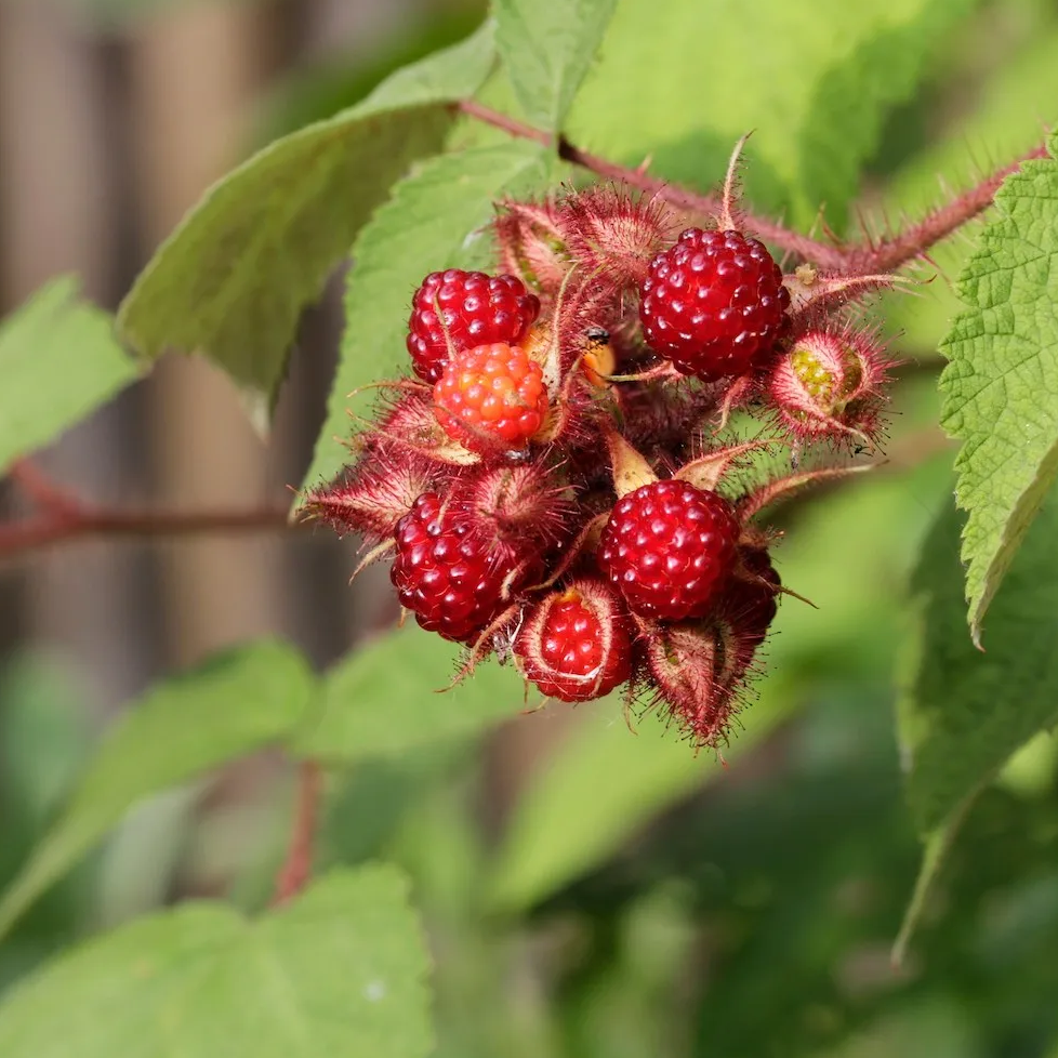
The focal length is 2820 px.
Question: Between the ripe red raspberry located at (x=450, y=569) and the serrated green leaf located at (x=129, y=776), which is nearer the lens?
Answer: ripe red raspberry

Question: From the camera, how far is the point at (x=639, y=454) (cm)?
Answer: 23.1

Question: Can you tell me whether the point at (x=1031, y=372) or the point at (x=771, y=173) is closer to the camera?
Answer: point at (x=1031, y=372)

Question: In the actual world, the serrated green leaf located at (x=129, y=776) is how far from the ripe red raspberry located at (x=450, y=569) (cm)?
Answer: 8.3

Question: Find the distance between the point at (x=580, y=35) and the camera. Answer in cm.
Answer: 24.0

